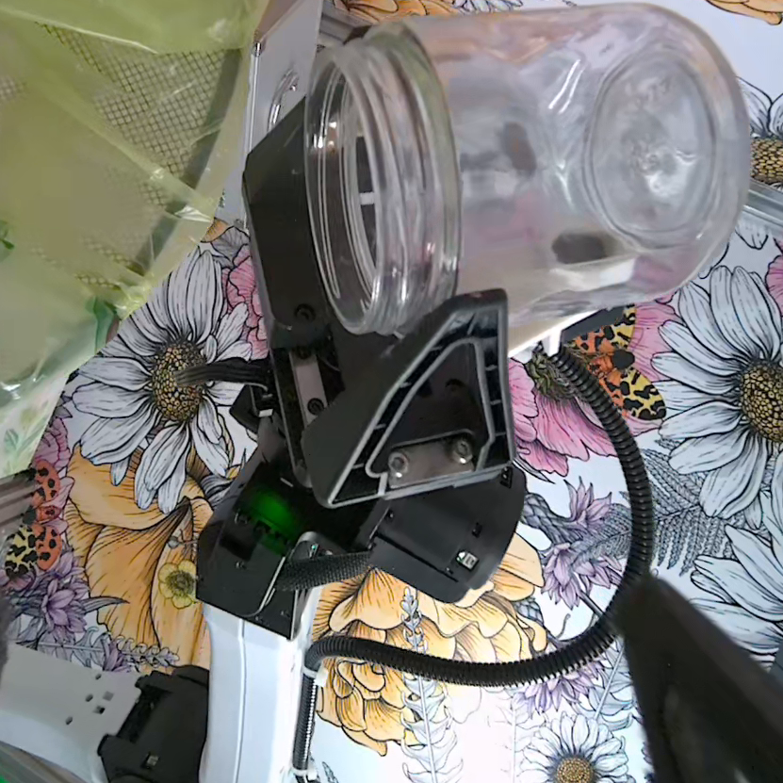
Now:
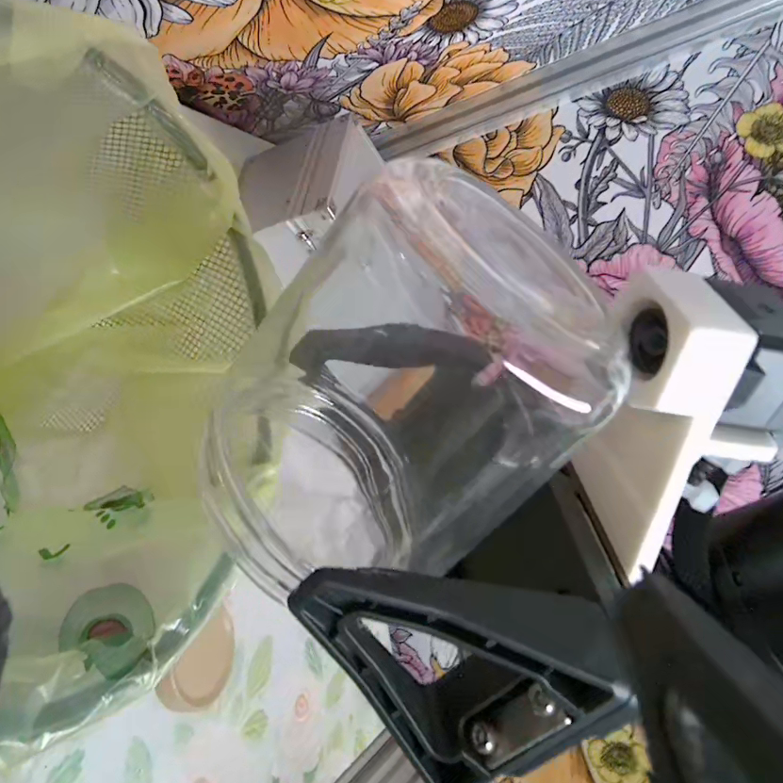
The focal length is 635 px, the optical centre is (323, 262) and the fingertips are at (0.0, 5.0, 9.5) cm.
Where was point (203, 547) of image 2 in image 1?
[61, 325]
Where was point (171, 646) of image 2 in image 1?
[0, 404]
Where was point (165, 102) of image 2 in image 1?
out of view
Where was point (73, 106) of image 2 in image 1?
out of view
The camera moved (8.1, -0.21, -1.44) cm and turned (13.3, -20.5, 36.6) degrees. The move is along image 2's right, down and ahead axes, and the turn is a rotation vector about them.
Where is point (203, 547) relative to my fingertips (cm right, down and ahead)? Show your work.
In image 1: (61, 325)
Lens distortion: small
Without the rotation = (61, 325) rotated by (-13.3, 20.5, -36.6) degrees = (413, 541)
Shift in x = 413 - 203 = 210 px
Pixels from centre = 413 - 323 = 90 px
Depth = (focal length * move right - pixels from centre * move ahead) / shift = (635 * 8.1 - 90 * (-1.44)) / 210 = (5143.5 - (-129.6)) / 210 = 5273.1 / 210 = 25.1 cm
Right of the camera: about -4.7 cm
Down from the camera: about 10.6 cm
From the fingertips = (right, down, depth) - fingertips = (-4.7, 10.6, 25.1) - (0.0, 5.0, 9.5) = (-4.7, 5.6, 15.6) cm
Between the fingers? no
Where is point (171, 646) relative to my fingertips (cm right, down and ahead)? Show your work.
In image 1: (0, 404)
Lens distortion: small
Without the rotation = (0, 404) rotated by (-13.3, 20.5, -36.6) degrees = (412, 648)
Shift in x = 412 - 171 = 241 px
Pixels from centre = 412 - 323 = 89 px
Depth = (focal length * move right - pixels from centre * move ahead) / shift = (635 * 8.1 - 89 * (-1.44)) / 241 = (5143.5 - (-128.16)) / 241 = 5271.66 / 241 = 21.9 cm
Right of the camera: about -5.2 cm
Down from the camera: about 12.4 cm
From the fingertips = (right, down, depth) - fingertips = (-5.2, 12.4, 21.9) - (0.0, 5.0, 9.5) = (-5.2, 7.4, 12.4) cm
Between the fingers? no
